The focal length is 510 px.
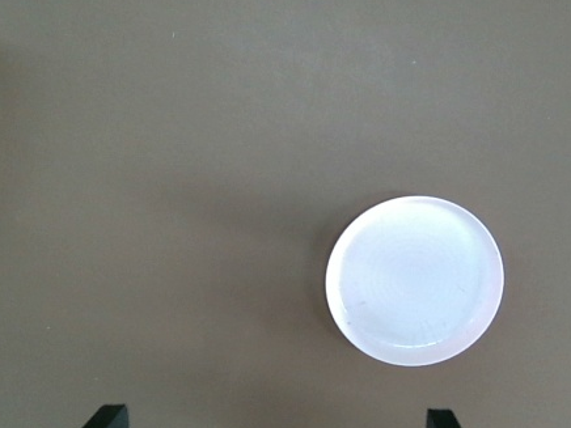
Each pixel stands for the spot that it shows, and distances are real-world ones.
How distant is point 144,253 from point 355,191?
0.775 feet

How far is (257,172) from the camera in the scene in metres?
0.532

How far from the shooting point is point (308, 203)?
0.533 m

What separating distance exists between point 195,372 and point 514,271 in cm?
36.9

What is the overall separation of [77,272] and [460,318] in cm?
42.1

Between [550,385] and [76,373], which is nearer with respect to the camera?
[550,385]

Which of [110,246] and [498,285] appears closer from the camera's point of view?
[498,285]

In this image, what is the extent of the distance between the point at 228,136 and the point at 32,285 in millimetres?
277

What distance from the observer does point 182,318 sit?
56.5 centimetres

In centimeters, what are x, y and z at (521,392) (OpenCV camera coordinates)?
(26.6, 20.1, 54.5)

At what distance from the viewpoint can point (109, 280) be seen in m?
0.565

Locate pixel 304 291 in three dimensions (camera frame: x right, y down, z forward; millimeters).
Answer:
(21, 84, 548)

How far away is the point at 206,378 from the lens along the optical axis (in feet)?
1.881

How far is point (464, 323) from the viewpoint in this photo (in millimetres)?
533

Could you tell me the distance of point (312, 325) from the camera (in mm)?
554

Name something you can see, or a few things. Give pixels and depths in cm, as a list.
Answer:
- pink plate [414, 279]: 53.2 cm

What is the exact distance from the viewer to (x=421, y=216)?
0.520 meters

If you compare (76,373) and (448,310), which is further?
(76,373)
